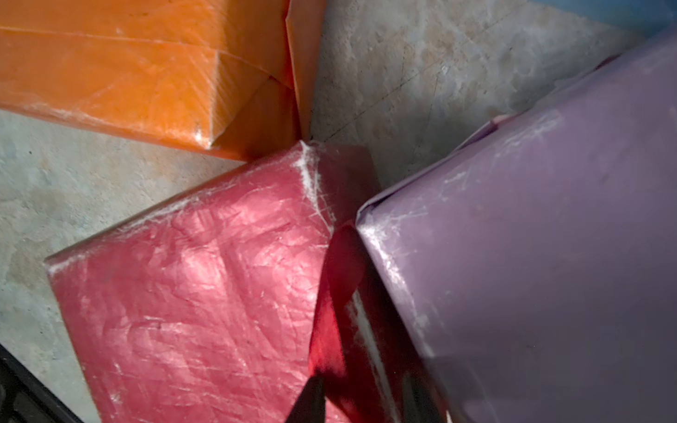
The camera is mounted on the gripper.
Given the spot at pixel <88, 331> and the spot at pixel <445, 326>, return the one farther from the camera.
The spot at pixel <88, 331> is the more distant one.
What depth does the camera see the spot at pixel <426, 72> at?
Depth: 157mm.
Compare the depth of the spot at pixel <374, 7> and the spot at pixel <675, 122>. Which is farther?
The spot at pixel <374, 7>, I'd say.
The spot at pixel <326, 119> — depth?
The spot at pixel <326, 119> sits about 176mm away.
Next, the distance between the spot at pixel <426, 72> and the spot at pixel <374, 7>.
Close to 42mm.
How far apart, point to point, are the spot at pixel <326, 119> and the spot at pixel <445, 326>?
My estimate is 123mm.
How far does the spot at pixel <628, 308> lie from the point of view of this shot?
74mm, roughly.
